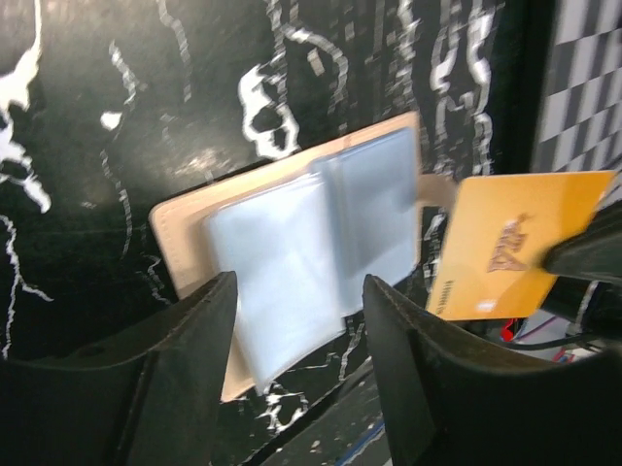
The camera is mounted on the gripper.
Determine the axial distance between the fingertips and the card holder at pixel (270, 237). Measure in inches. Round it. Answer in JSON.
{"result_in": 1}

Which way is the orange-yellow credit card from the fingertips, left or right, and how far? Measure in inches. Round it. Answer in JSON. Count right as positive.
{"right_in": 3}

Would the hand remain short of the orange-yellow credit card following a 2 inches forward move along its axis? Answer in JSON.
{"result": false}

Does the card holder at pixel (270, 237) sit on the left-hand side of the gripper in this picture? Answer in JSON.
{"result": true}

